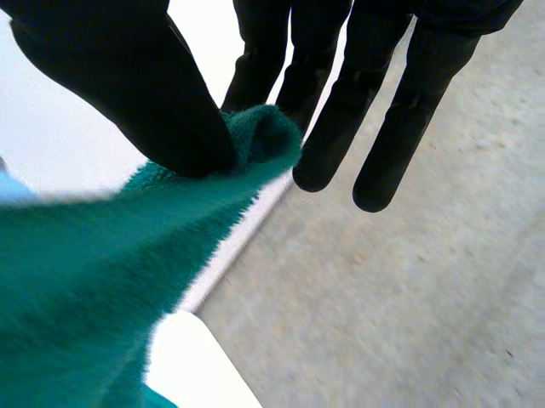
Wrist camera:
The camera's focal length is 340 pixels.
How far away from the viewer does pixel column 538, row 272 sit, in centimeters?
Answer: 59.9 centimeters.
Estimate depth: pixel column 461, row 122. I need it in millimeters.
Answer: 799 millimeters.
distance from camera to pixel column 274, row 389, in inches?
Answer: 30.6 inches.
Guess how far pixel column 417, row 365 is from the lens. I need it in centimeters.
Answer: 64.1 centimeters.
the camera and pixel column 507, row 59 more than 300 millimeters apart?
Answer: Yes.
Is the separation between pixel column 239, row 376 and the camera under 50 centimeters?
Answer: No.
